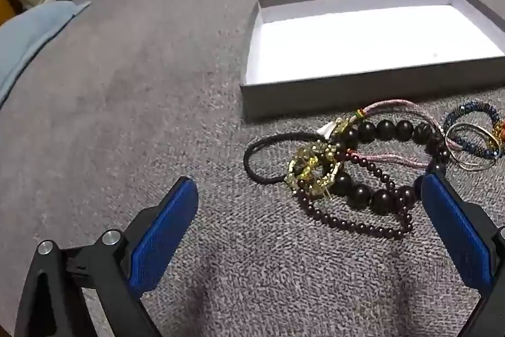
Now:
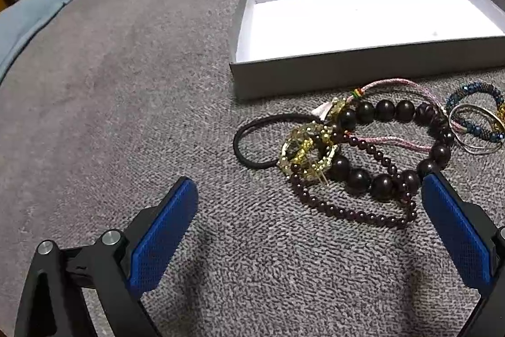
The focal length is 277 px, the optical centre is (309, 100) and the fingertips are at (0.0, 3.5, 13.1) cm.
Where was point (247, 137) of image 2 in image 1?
[256, 154]
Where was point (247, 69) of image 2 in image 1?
[257, 90]
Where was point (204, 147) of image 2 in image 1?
[216, 162]
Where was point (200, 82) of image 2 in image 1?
[211, 101]
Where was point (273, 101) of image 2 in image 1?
[281, 121]
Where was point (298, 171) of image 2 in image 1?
[304, 186]
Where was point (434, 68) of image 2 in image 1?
[433, 88]
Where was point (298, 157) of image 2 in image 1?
[304, 173]
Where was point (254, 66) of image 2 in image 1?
[264, 88]
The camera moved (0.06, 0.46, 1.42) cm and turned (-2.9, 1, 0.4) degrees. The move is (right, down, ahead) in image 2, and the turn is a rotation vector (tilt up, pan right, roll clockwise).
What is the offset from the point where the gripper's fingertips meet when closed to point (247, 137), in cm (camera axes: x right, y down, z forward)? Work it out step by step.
Same point in image 1: (256, 154)
Lens distortion: small
Without the rotation = (256, 154) rotated by (2.9, -1, -0.4) degrees = (252, 140)
Parallax in x = 252 − 247 = 5 px, too small to triangulate
Estimated depth ≈ 18.6 cm
Right of the camera = (x − centre x) × depth ÷ focal length = (247 − 309) × 18.6 ÷ 277 = -4.2 cm
Down from the camera = (y − centre y) × depth ÷ focal length = (137 − 100) × 18.6 ÷ 277 = 2.5 cm
From the fingertips = (right, down, depth) − fingertips = (-4.2, 2.5, 18.6) − (0.0, 3.5, 13.1) = (-4.2, -1.0, 5.5) cm
Would the fingertips close on that exact spot? no
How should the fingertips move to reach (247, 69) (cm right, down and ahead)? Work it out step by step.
Same point in image 1: (257, 90)
Lens distortion: small
Without the rotation = (257, 90) rotated by (2.9, -1, -0.4) degrees = (252, 76)
Parallax in y = 76 − 69 = 7 px, too small to triangulate
Estimated depth ≈ 19.2 cm
Right of the camera = (x − centre x) × depth ÷ focal length = (247 − 309) × 19.2 ÷ 277 = -4.3 cm
Down from the camera = (y − centre y) × depth ÷ focal length = (69 − 100) × 19.2 ÷ 277 = -2.1 cm
From the fingertips = (right, down, depth) − fingertips = (-4.3, -2.1, 19.2) − (0.0, 3.5, 13.1) = (-4.3, -5.6, 6.1) cm
Would the fingertips close on that exact spot? no
